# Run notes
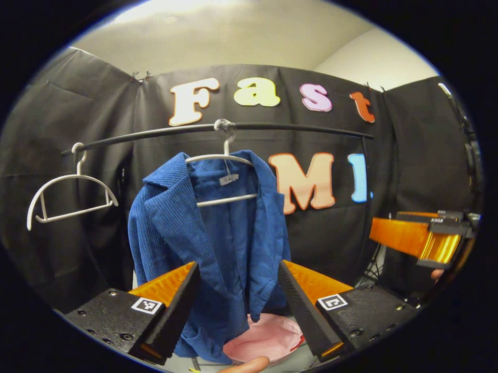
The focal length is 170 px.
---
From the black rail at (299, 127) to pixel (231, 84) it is 61.4 centimeters.
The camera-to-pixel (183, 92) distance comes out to 70.0 centimeters.
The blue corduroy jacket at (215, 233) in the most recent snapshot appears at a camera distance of 32.1 centimeters.
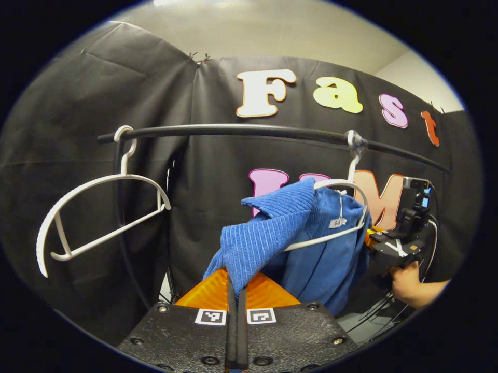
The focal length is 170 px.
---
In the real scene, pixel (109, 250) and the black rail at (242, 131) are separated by 51.2 centimeters, point to point.
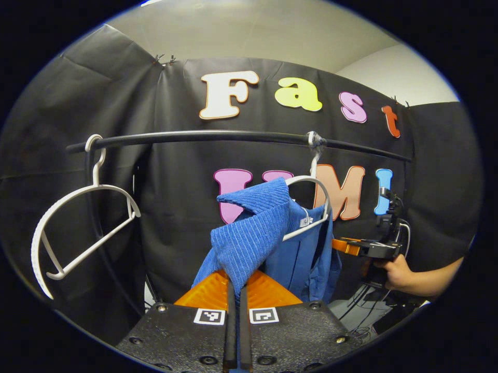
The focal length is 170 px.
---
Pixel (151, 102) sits 58.0 centimeters from the camera.
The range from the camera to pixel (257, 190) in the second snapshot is 59.9 centimeters.
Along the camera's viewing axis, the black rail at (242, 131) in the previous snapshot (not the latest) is 20.8 centimeters out.
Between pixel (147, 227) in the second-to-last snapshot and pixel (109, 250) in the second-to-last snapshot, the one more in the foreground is pixel (109, 250) in the second-to-last snapshot.
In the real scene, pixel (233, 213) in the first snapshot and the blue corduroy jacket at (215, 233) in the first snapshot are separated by 6.1 centimeters, point to point.
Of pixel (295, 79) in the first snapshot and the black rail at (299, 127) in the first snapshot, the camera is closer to the black rail at (299, 127) in the first snapshot.
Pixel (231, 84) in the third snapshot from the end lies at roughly 71.6 centimeters from the camera.
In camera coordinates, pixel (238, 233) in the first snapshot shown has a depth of 35.2 centimeters.
